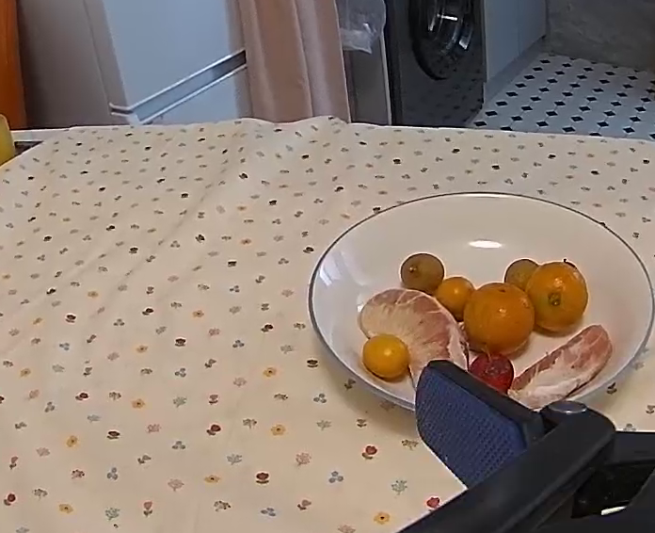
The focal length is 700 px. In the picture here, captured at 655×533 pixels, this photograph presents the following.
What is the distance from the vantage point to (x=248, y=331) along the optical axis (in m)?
0.446

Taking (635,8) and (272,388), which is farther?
(635,8)

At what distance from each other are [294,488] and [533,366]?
0.475 feet

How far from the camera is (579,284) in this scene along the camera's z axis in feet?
1.295

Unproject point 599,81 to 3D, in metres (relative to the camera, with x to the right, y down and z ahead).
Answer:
(1.081, -0.679, 2.526)

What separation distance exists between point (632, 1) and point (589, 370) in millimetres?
2573

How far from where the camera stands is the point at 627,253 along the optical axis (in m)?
0.413

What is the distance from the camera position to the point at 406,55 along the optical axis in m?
1.862

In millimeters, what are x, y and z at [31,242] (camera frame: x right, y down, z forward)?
(-247, -18, 554)

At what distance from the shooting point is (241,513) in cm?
33.0

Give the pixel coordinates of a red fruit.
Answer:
(493,370)

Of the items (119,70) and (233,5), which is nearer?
(119,70)

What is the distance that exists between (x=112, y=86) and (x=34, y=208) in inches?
24.57

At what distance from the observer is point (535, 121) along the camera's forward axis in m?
2.288

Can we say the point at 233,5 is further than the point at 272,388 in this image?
Yes

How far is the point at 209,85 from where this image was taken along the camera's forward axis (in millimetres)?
1328

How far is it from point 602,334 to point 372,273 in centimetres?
15.5

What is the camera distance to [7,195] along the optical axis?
606 millimetres
